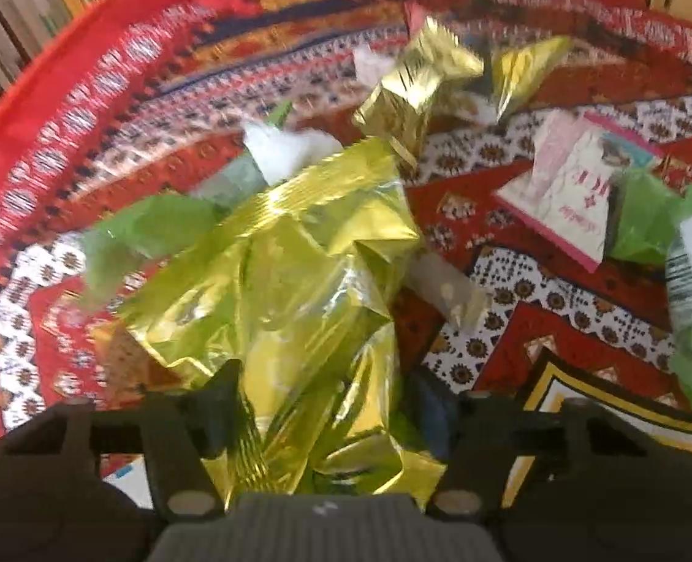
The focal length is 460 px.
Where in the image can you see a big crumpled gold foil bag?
(295, 287)

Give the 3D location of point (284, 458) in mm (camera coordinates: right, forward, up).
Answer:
(-17, 119, -49)

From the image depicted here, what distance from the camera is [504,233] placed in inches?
8.13

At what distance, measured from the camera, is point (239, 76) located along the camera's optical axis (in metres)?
0.289

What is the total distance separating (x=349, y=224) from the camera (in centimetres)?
14.7

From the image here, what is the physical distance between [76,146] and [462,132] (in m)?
0.273

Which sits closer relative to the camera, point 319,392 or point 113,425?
point 113,425

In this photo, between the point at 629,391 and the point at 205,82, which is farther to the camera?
the point at 205,82

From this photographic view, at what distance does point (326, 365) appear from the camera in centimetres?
12.3

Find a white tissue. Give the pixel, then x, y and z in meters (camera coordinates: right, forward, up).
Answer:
(282, 146), at (-0.028, 0.196, 0.060)

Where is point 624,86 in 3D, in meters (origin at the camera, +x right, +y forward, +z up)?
(0.181, 0.236, 0.123)

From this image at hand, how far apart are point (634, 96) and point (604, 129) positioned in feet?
0.253

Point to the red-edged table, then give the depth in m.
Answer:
(24, 116), 0.294 m

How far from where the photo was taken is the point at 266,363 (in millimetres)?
125

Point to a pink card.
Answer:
[569, 185]

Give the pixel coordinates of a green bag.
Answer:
[147, 238]

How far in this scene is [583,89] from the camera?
0.783 ft

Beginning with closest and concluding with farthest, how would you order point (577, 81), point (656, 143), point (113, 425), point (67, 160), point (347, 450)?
point (113, 425) → point (347, 450) → point (656, 143) → point (577, 81) → point (67, 160)

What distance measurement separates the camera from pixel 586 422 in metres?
0.076

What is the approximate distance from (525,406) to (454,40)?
0.167m

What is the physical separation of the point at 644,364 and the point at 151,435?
0.192 metres

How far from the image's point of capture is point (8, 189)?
0.272 meters
